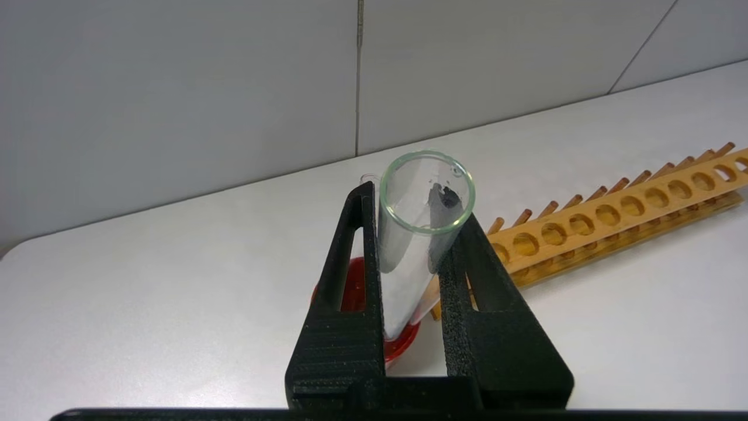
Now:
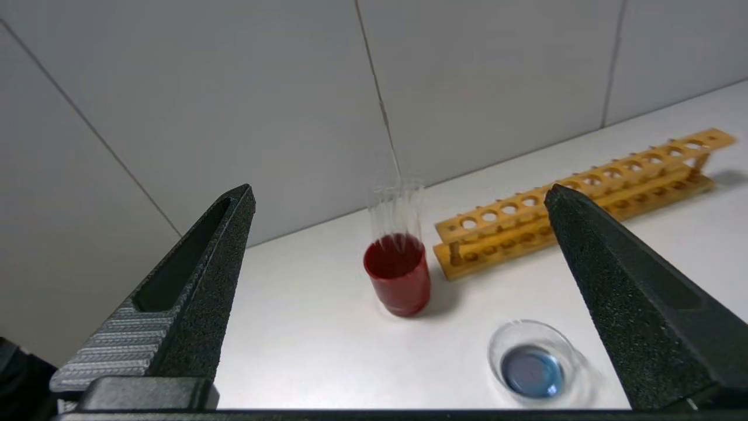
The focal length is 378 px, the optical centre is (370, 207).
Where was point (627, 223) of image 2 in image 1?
[653, 244]
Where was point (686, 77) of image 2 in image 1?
[709, 46]
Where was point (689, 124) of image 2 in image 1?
[699, 109]
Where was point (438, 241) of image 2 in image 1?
hidden
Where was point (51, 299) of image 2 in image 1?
out of view
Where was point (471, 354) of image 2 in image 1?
out of view
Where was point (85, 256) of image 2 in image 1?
out of view
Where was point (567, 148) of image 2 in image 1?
[571, 117]
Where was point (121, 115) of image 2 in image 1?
out of view
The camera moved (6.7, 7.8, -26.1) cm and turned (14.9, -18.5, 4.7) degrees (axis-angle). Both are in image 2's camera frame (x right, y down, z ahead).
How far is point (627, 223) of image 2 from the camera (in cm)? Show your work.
Match in image 1: (653, 244)
Lens distortion: small
With the camera's turn undone = (653, 244) rotated by (-14.9, 18.5, -4.7) degrees = (961, 346)
Shift in x = 961 - 627 = 334 px
Pixels from centre = 961 - 370 = 591 px
Depth = (focal length * move right - pixels from centre * move ahead) / shift = (378 * 6.7 - 591 * (-26.1)) / 334 = (2532.6 - (-15425.1)) / 334 = 17957.7 / 334 = 53.8 cm
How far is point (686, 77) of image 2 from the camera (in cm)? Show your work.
Match in image 1: (709, 46)
Lens distortion: small
With the camera's turn undone = (709, 46) rotated by (-14.9, 18.5, -4.7) degrees = (947, 67)
Shift in x = 947 - 686 = 261 px
Pixels from centre = 947 - 370 = 577 px
Depth = (focal length * move right - pixels from centre * move ahead) / shift = (378 * 6.7 - 577 * (-26.1)) / 261 = (2532.6 - (-15059.7)) / 261 = 17592.3 / 261 = 67.4 cm
